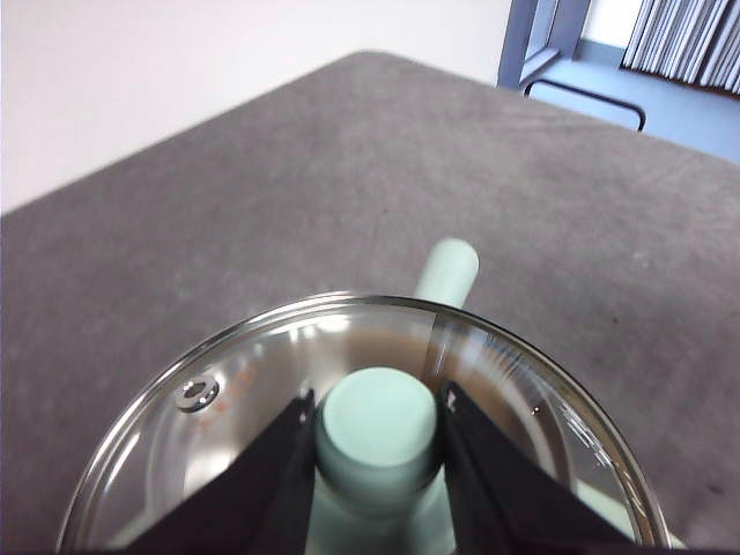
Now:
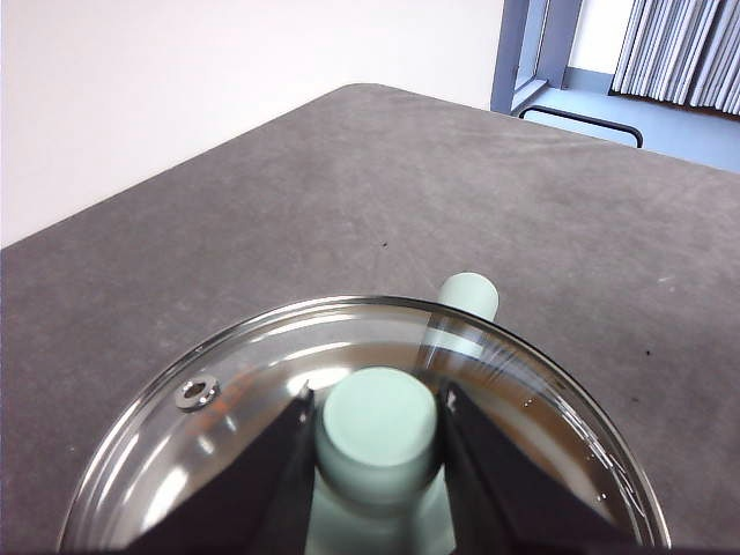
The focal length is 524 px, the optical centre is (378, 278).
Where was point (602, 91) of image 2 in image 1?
[614, 65]
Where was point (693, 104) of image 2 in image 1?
[702, 83]
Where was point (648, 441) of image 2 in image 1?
[605, 395]
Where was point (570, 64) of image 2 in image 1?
[583, 36]
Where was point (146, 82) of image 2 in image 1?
[165, 46]
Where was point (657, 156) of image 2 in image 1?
[647, 139]
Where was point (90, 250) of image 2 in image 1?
[113, 204]
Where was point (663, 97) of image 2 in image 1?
[673, 75]
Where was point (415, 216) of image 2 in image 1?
[415, 187]
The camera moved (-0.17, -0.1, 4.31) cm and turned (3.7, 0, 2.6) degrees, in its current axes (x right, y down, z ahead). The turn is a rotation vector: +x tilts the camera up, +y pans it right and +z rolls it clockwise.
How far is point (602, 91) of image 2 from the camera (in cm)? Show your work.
Same point in image 1: (614, 65)
Lens distortion: small
With the camera's turn undone = (614, 65) rotated by (-3.7, 0, -2.6) degrees = (599, 93)
Disparity in x = 599 − 602 = -3 px, too small to triangulate
Depth by eye ≈ 274.7 cm
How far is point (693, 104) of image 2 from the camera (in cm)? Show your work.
Same point in image 1: (702, 83)
Lens distortion: small
With the camera's turn undone = (702, 83) rotated by (-3.7, 0, -2.6) degrees = (687, 107)
Disparity in x = 687 − 693 = -6 px, too small to triangulate
Depth by eye ≈ 257.9 cm
